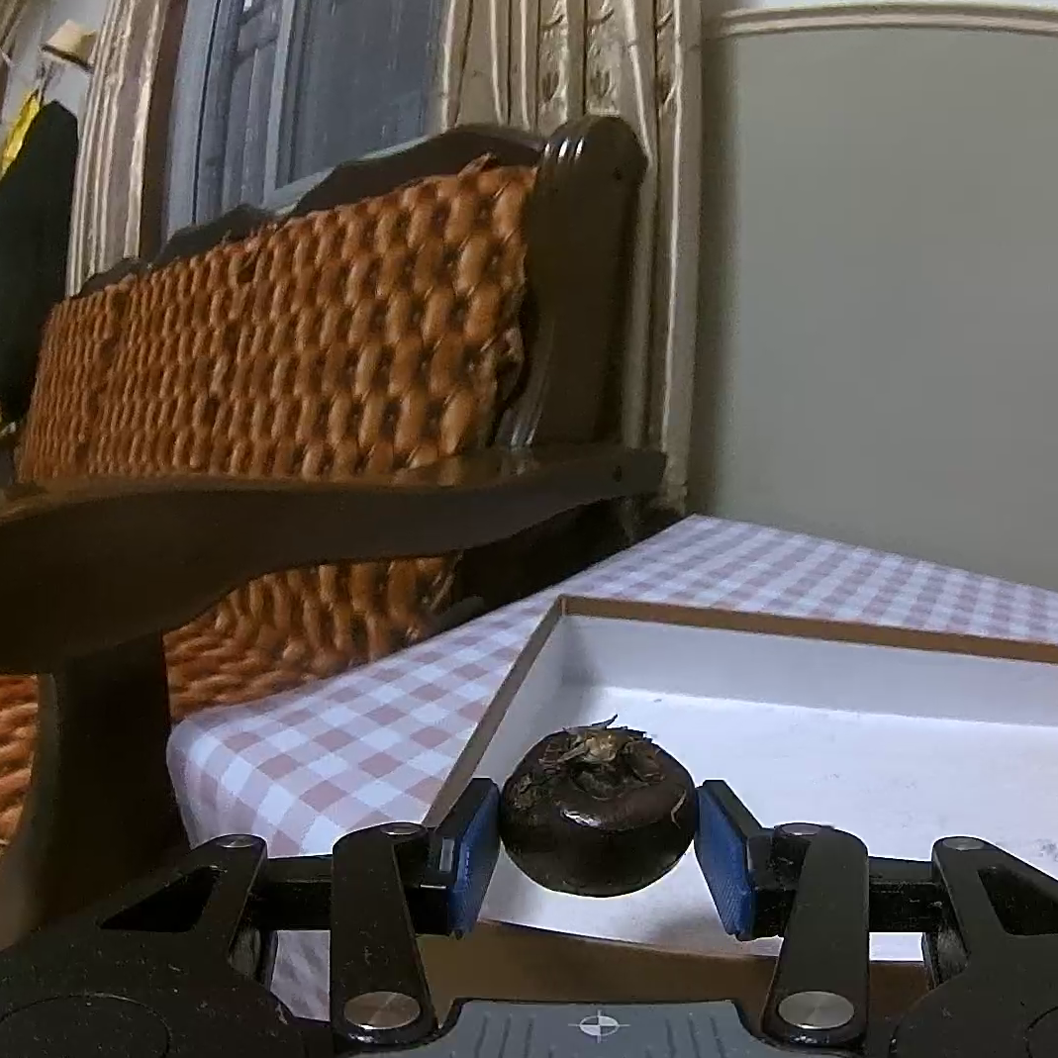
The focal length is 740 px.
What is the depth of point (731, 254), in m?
0.67
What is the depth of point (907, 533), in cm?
65.3
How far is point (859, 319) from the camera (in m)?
0.62
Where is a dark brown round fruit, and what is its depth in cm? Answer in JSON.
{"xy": [597, 808], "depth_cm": 13.2}
